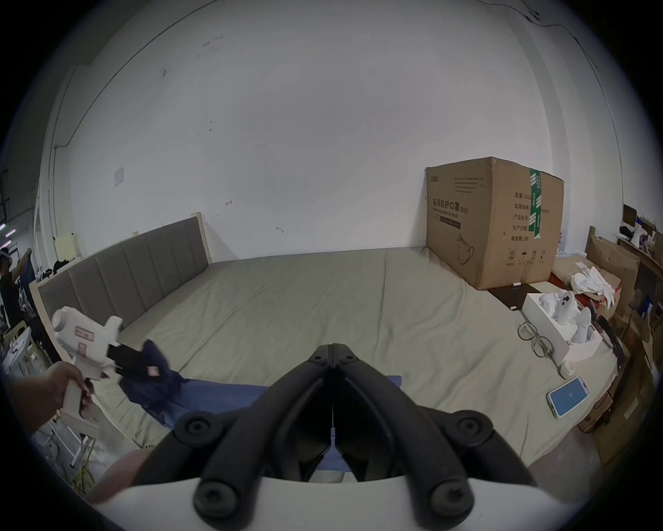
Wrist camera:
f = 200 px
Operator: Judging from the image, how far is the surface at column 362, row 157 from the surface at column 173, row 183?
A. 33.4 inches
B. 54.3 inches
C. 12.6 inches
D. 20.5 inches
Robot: B
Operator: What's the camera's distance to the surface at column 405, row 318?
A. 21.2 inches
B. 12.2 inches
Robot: A
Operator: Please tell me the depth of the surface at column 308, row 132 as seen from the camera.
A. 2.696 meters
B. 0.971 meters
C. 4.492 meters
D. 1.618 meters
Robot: B
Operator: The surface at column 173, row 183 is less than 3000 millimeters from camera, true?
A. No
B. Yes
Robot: B
